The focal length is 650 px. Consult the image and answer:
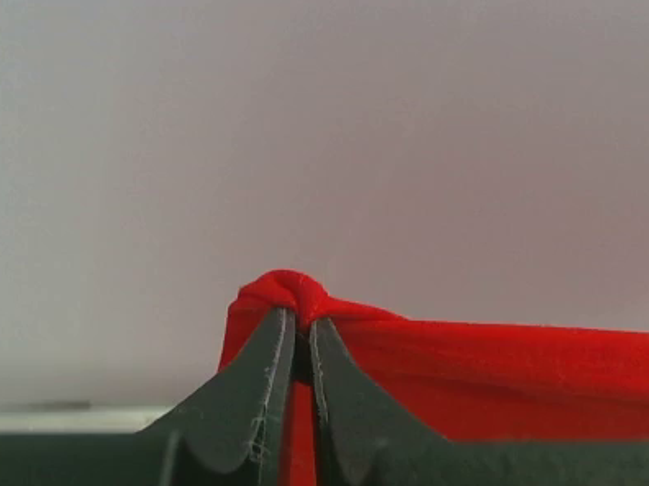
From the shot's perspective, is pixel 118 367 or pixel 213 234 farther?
pixel 118 367

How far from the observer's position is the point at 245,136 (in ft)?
1.285

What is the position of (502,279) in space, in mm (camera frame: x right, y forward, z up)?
(153, 558, -31)

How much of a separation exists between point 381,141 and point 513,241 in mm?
169

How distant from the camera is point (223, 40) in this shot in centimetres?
34.2

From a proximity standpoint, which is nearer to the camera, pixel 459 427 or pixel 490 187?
pixel 459 427

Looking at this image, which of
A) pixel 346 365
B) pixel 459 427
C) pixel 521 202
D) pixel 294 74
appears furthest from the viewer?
pixel 521 202

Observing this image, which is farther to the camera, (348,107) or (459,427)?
(348,107)

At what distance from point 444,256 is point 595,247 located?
0.137 m

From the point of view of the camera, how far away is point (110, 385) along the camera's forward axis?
1.843 ft

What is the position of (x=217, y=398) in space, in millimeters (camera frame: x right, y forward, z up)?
(-15, 91, -22)

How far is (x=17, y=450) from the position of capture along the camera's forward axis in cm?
3.3

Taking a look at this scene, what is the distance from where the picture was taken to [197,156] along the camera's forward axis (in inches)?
15.53

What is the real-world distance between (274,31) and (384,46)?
0.065m

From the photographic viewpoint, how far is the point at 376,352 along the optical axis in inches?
6.16

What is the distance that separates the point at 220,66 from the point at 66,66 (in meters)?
0.081

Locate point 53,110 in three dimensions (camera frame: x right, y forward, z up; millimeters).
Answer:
(-149, 348, 73)

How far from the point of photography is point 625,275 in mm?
592

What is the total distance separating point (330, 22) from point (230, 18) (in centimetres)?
5.4

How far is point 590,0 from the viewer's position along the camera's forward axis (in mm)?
377

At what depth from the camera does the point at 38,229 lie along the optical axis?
0.410 metres

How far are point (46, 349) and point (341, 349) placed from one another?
0.456m

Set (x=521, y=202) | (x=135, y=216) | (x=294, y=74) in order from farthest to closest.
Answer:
(x=521, y=202), (x=135, y=216), (x=294, y=74)
